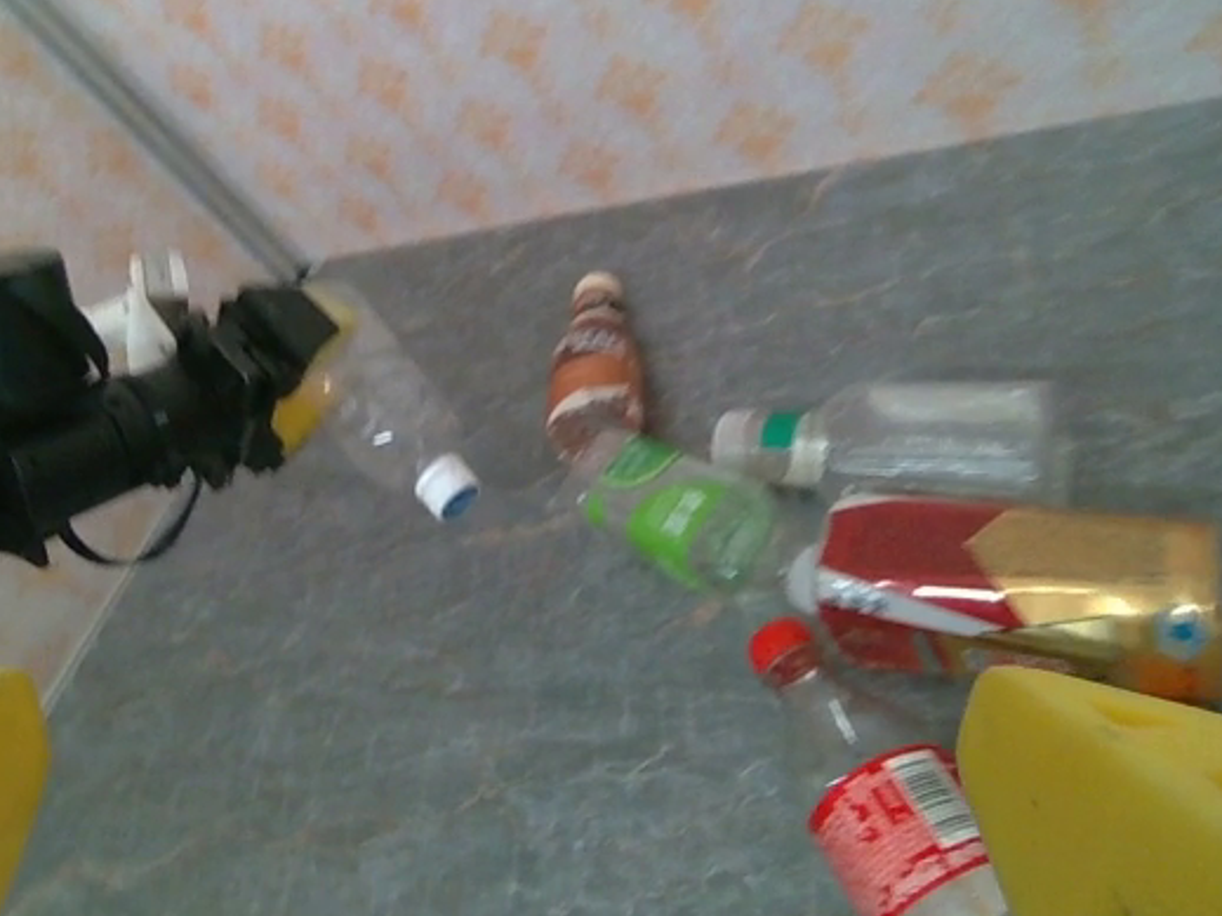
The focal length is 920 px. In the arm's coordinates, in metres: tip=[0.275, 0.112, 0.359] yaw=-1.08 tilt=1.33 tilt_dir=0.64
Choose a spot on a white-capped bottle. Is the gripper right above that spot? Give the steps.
White-capped bottle: at (973, 441)
Going straight down, the gripper lands: below the image
Gap right in the image ~ 0.070 m
Gap up in the image ~ 0.228 m
Image right, in the arm's axes = (cos(yaw), sin(yaw)) = (cos(-1.08), sin(-1.08)) = (0.471, -0.882)
Image up, in the arm's axes = (-sin(yaw), cos(yaw)) = (0.882, 0.471)
Move = gap right * image right + gap up * image up = 0.070 * (0.471, -0.882) + 0.228 * (0.882, 0.471) = (0.234, 0.046) m
New position = tip + move = (0.275, 0.112) + (0.234, 0.046) = (0.509, 0.158) m
Length of the move = sqrt(0.234**2 + 0.046**2) = 0.238 m
Lined up (within 0.02 m)? 0.238 >= 0.02, so no
